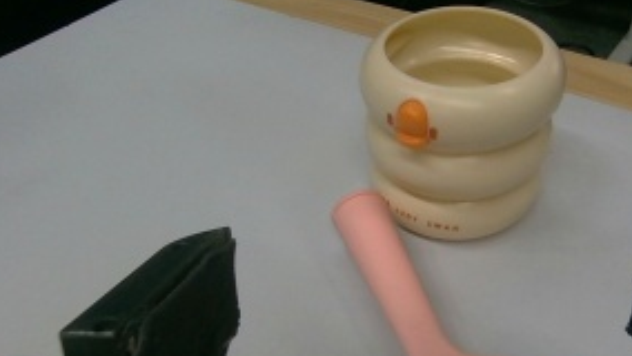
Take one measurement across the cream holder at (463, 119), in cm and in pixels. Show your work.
Real size ~ 12.8 cm
Edge pixels: (462, 7), (462, 239)
Size in the image = 239 - 7 = 232 px
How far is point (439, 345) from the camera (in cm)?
21.3
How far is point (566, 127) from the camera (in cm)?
34.6
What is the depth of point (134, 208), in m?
0.31
